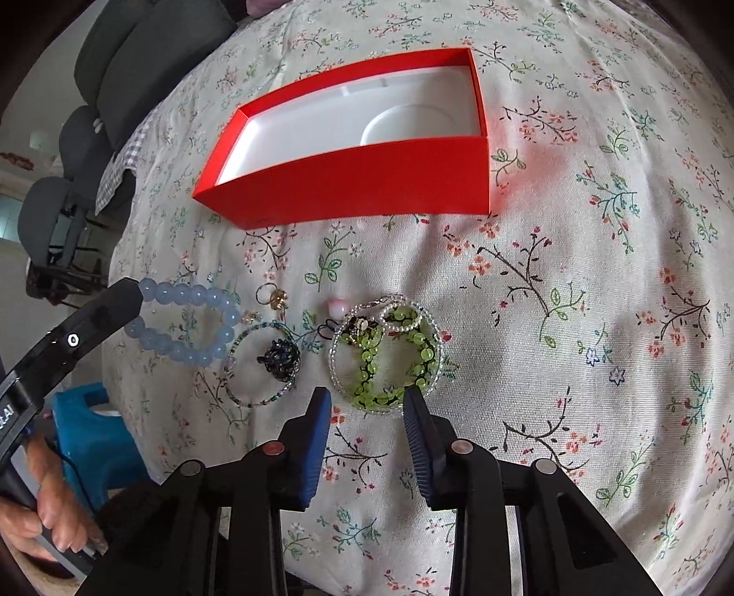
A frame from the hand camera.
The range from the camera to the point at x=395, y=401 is 14 centimetres.
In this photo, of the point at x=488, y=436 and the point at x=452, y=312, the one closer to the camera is the point at x=488, y=436.
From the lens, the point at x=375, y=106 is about 13 centimetres away.
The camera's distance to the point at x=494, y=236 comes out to 13 centimetres.
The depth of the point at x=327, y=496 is 14 centimetres.
